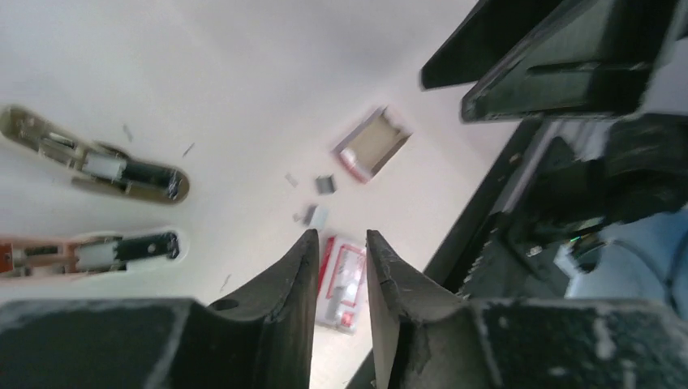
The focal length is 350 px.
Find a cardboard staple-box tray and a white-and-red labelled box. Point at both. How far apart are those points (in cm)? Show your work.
Cardboard staple-box tray: at (371, 145), depth ≈ 33.5 cm
White-and-red labelled box: at (342, 288), depth ≈ 26.8 cm
Gap across the image ≈ 12.2 cm
Depth gap = 33.5 − 26.8 = 6.7 cm
Total distance = √(gap across the image² + depth gap²) = √(12.2² + 6.7²) = 13.9 cm
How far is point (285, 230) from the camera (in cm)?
27.8
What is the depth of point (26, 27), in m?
0.238
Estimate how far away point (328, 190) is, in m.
0.303
